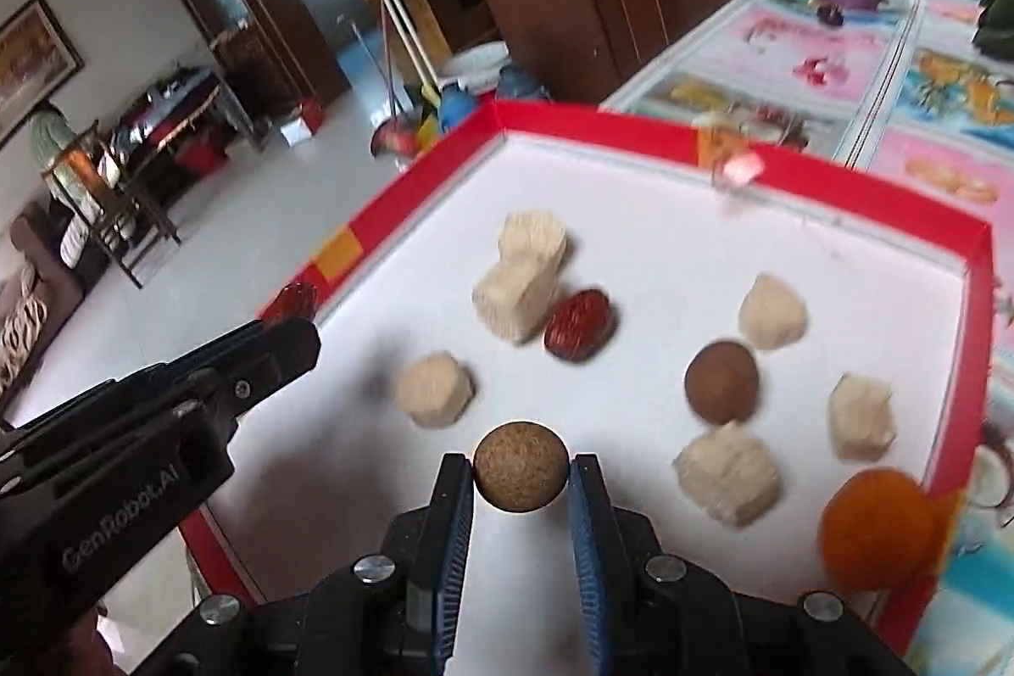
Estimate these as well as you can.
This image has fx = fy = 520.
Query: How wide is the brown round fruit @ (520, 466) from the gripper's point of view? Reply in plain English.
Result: 2.2 centimetres wide.
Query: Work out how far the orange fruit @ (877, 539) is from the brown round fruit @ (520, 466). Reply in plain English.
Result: Approximately 8.9 centimetres.
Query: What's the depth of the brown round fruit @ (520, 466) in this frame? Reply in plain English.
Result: I'd estimate 11.5 centimetres.
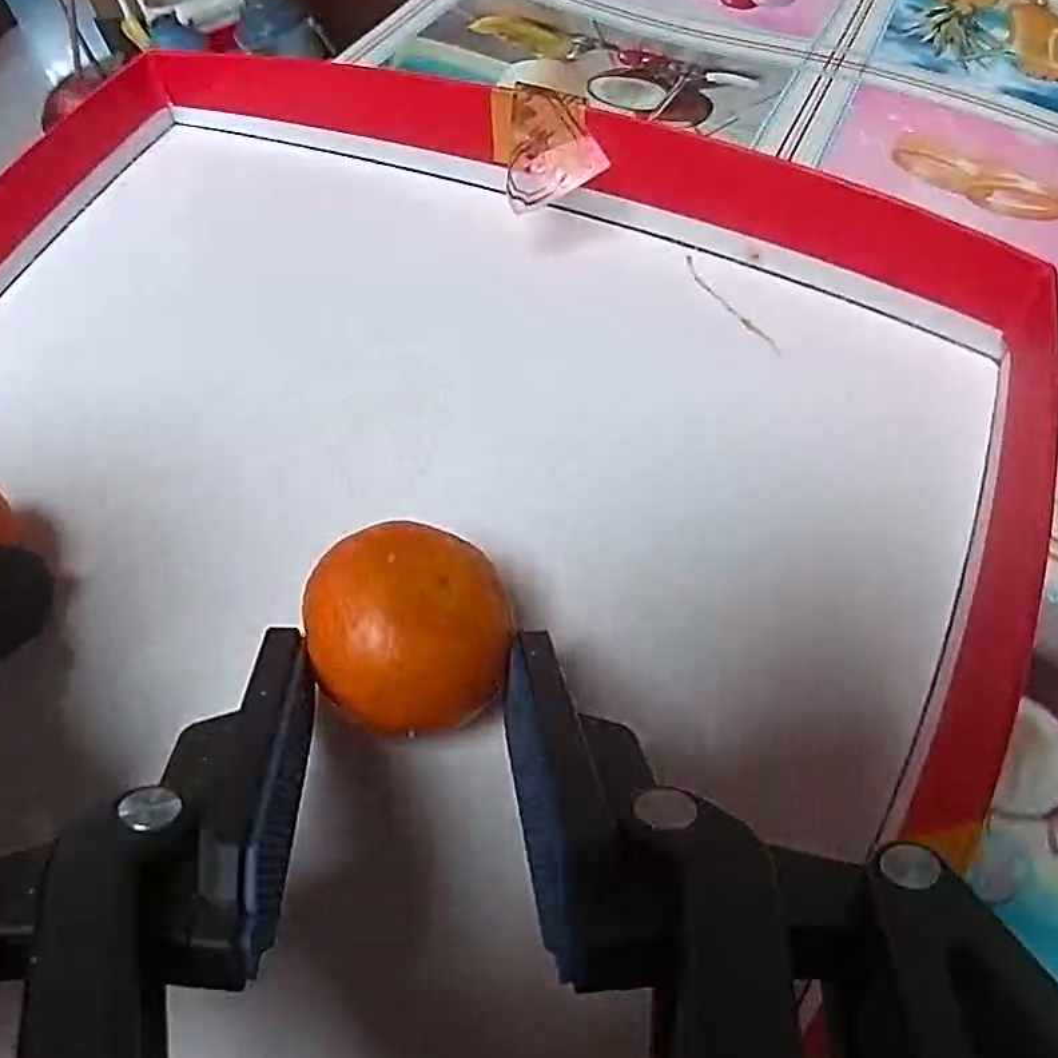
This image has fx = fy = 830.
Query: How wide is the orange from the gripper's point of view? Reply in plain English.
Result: 3.0 centimetres wide.
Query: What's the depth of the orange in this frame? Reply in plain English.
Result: I'd estimate 11.1 centimetres.
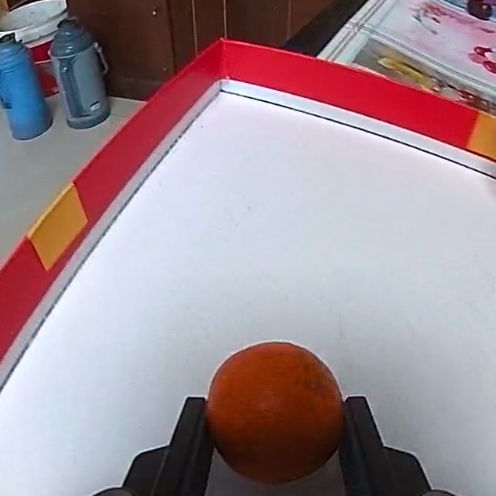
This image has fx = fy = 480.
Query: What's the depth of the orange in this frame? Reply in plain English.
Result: I'd estimate 10.0 centimetres.
